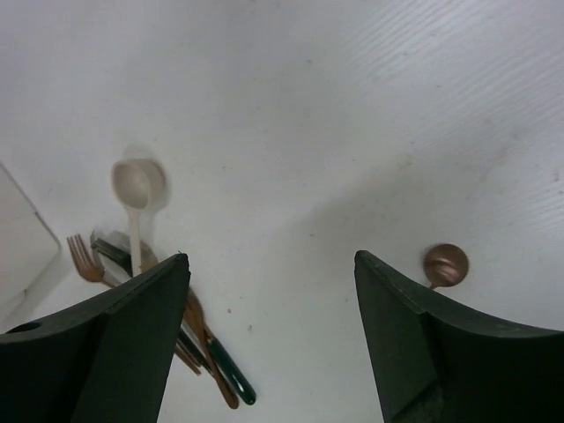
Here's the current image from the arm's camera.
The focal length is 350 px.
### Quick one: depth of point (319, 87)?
Somewhere near 24 cm.

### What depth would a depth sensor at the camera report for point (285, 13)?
It's about 24 cm away.

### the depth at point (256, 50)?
25 cm, roughly.

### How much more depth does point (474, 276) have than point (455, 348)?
18 cm.

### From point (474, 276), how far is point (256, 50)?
Roughly 22 cm in a straight line.

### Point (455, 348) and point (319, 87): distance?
Just about 21 cm.

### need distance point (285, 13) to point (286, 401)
It comes to 35 cm.

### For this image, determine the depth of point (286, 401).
The depth is 36 cm.

